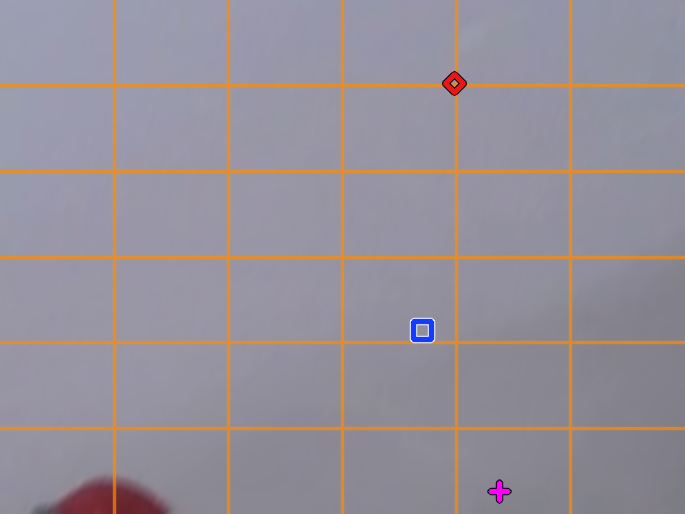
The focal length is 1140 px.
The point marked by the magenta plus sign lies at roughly 51 centimetres from the camera.
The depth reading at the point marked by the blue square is 42 centimetres.
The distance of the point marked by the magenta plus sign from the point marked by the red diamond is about 22 centimetres.
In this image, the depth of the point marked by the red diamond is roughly 35 centimetres.
